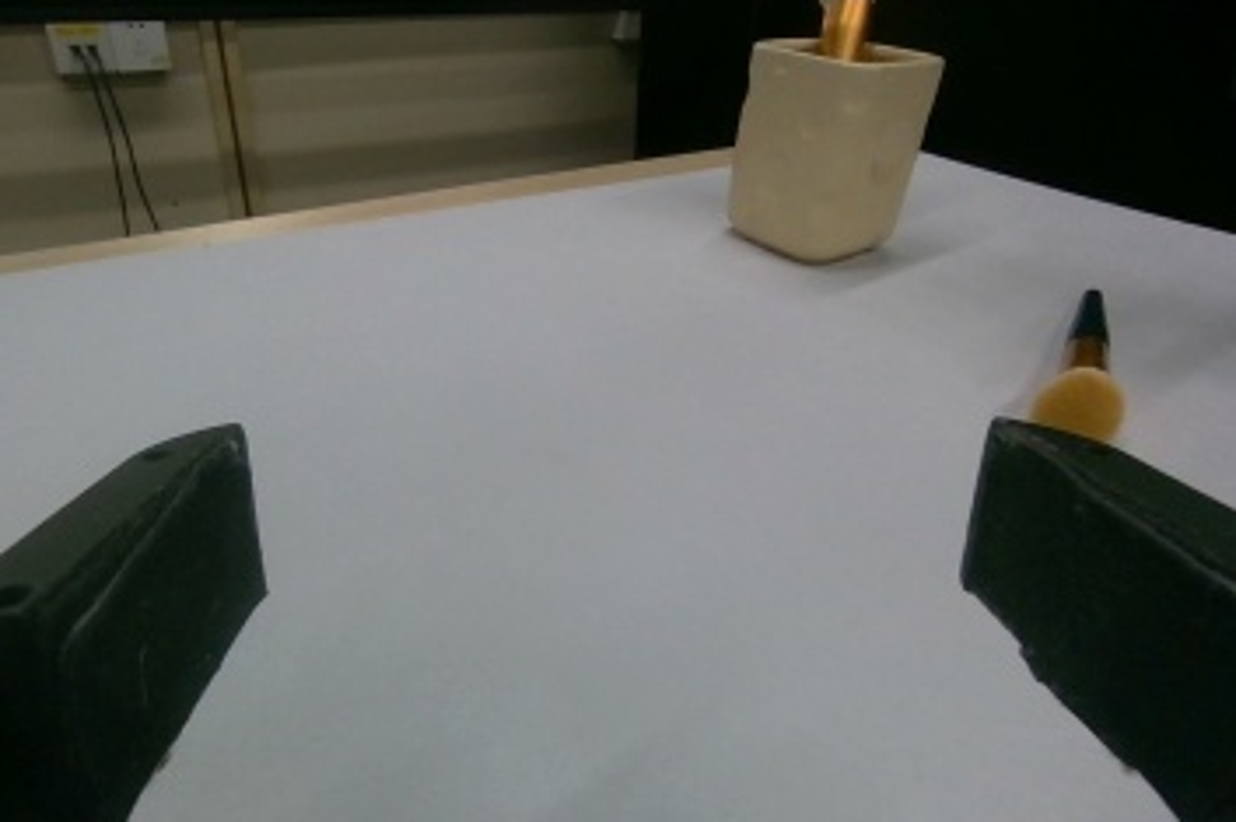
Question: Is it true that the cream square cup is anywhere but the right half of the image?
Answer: No.

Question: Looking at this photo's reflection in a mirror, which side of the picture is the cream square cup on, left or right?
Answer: Left.

